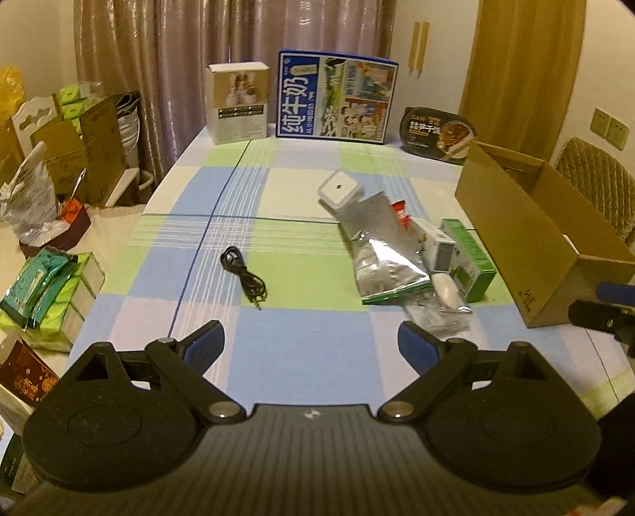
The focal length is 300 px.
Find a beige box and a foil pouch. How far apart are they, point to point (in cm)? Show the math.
Beige box: at (237, 88), depth ~ 57.5 cm
Foil pouch: at (387, 258), depth ~ 34.3 cm
Difference across the image ~ 45.2 cm
Depth difference = 57.5 - 34.3 = 23.2 cm
Total distance = sqrt(difference across the image**2 + depth difference**2) = sqrt(45.2**2 + 23.2**2) = 50.8 cm
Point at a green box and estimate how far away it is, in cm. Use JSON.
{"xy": [472, 271], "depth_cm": 32.8}
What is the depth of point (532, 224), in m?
0.32
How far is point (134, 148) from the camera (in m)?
1.32
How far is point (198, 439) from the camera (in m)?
0.05
